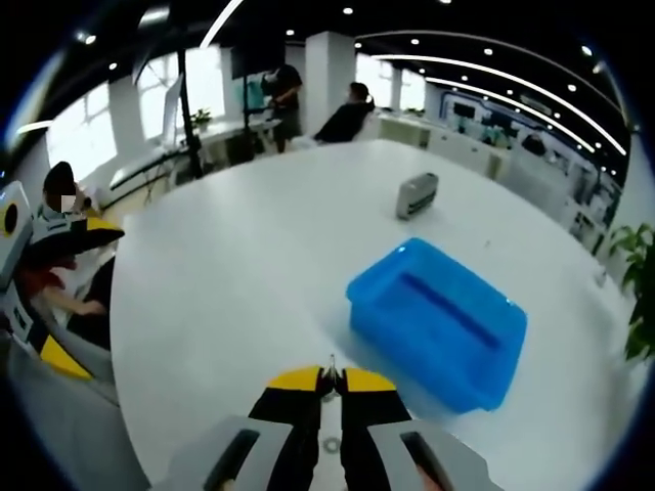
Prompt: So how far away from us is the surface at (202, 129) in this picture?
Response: 203 centimetres

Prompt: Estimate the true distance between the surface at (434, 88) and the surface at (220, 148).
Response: 550 centimetres

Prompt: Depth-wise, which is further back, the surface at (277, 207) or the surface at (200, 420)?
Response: the surface at (277, 207)

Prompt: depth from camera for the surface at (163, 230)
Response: 35 centimetres

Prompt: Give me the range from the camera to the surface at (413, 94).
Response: 421 centimetres

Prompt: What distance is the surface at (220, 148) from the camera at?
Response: 223 centimetres

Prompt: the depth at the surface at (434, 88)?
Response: 390 centimetres

